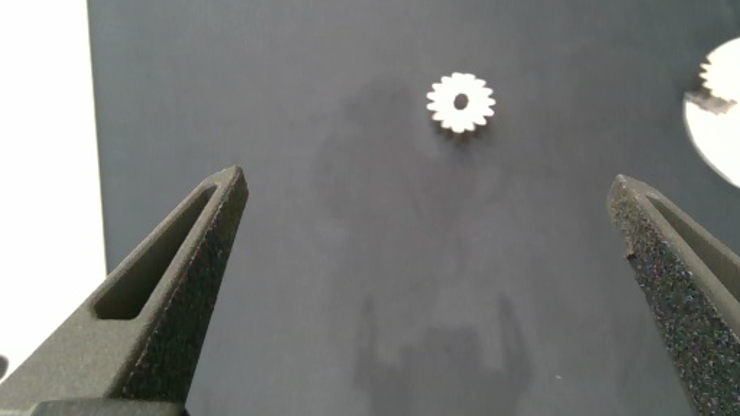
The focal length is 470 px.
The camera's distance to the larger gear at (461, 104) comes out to 0.383 metres.
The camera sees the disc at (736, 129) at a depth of 0.366 metres.
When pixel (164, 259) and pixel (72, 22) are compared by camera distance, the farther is pixel (72, 22).
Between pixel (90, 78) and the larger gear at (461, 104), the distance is 0.361 metres.
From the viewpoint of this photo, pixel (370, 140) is 0.412 metres away.
